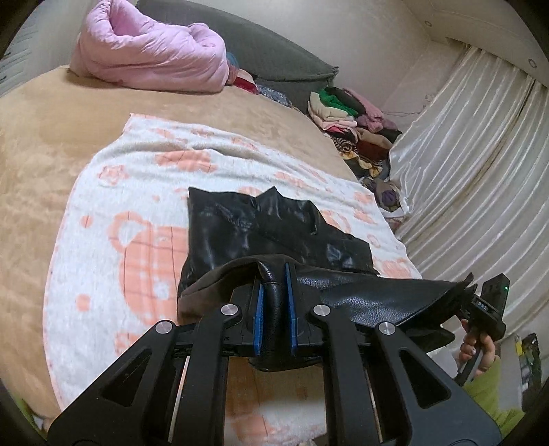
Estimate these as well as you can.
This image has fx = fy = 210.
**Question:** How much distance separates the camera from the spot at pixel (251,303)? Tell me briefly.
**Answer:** Close to 8.5 centimeters.

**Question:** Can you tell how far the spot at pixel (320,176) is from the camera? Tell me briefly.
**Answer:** Roughly 82.5 centimeters from the viewpoint.

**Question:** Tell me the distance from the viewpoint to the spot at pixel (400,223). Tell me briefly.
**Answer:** 164.1 centimeters or so.

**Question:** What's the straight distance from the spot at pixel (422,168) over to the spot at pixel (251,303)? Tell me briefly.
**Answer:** 215.6 centimeters or so.

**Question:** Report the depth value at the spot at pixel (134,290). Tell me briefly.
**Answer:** The camera is 21.0 centimeters from the spot at pixel (134,290).

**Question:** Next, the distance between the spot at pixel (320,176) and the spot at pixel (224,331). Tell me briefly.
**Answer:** 81.4 centimeters or so.

